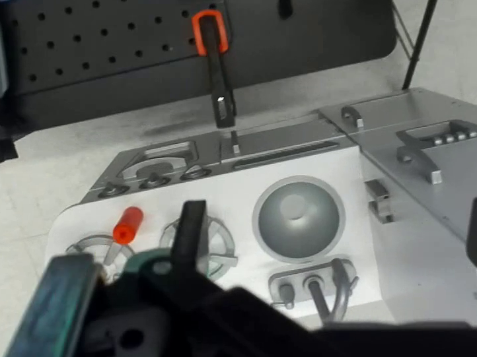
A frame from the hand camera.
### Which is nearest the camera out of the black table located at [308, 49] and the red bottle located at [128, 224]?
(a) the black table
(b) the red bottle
(a)

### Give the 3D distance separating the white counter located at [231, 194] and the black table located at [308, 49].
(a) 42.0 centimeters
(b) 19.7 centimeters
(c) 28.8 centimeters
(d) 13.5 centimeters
(a)

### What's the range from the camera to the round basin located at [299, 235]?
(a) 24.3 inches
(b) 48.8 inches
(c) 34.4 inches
(c)

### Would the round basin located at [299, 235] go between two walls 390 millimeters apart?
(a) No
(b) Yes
(b)

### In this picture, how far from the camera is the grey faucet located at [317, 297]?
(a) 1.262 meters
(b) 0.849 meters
(b)

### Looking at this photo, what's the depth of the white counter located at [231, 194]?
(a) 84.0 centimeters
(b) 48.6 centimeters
(a)

